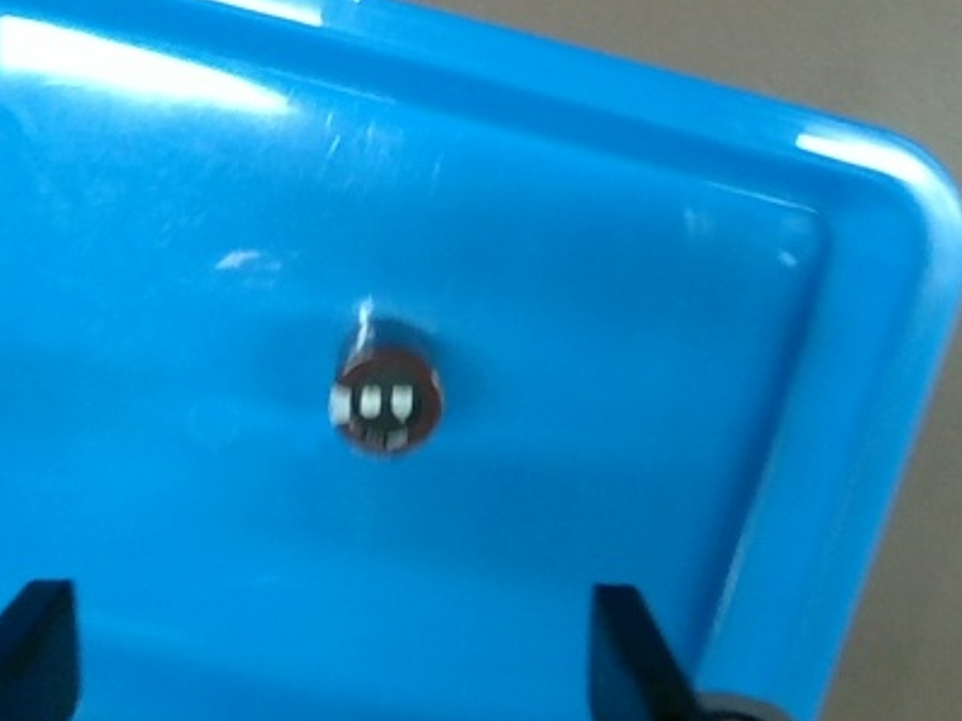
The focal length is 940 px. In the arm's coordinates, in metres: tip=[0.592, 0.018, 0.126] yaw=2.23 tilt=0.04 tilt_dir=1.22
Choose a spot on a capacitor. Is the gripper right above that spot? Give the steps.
Capacitor: pixel (389, 401)
Spot straight below the gripper: (350, 444)
Offset right in the picture ≈ 0.012 m
Offset up in the picture ≈ 0.022 m
Picture right, in the arm's axes = (cos(yaw), sin(yaw)) = (cos(2.23), sin(2.23)) = (-0.612, 0.790)
Picture up, in the arm's axes = (-sin(yaw), cos(yaw)) = (-0.790, -0.612)
Move = offset right × picture right + offset up × picture up = 0.012 × (-0.612, 0.790) + 0.022 × (-0.790, -0.612) = (-0.025, -0.004) m
New position = tip + move = (0.592, 0.018) + (-0.025, -0.004) = (0.567, 0.014) m
Length of the move = √((-0.025)² + (-0.004)²) = 0.025 m
Lined up (within 0.02 m)? 0.025 ≥ 0.02, so no
